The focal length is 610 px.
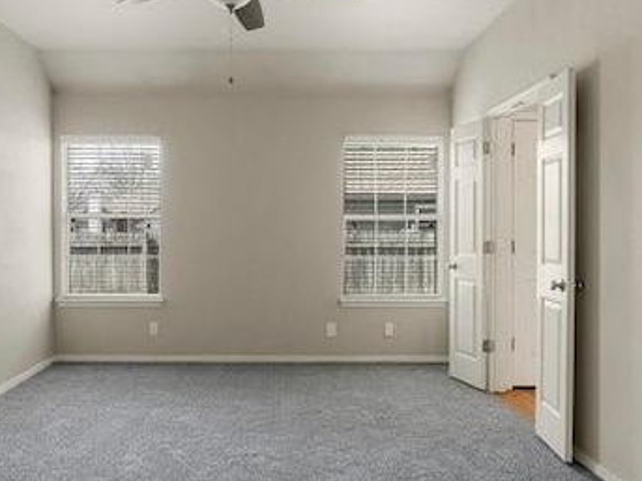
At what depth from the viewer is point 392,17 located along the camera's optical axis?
14.7ft

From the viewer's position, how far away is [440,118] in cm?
573

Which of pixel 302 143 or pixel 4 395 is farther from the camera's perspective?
pixel 302 143

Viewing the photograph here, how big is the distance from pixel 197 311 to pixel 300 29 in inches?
104

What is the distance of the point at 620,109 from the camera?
295 cm

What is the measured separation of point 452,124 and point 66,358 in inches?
163

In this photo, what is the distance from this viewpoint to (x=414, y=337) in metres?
5.73

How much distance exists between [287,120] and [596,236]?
3173mm

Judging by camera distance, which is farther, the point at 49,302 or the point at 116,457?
the point at 49,302

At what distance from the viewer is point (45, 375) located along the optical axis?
4961 millimetres

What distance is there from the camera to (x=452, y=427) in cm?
382

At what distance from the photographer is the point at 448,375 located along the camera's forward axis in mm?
5224

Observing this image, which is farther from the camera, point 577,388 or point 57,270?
point 57,270

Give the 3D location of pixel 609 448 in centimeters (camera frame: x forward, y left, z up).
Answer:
(302, -135, -98)

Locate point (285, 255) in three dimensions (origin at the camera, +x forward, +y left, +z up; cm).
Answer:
(566, 34, -14)

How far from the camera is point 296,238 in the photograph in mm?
5658

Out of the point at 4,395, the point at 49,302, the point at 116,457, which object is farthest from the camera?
the point at 49,302

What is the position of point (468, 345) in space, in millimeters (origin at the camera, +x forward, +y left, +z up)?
(4995, -1166, -835)

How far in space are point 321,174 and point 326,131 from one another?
0.40m

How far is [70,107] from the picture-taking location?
5.47 metres

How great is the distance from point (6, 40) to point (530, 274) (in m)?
4.42

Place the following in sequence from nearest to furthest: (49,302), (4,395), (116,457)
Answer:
(116,457)
(4,395)
(49,302)

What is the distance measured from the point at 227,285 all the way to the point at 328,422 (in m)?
2.10
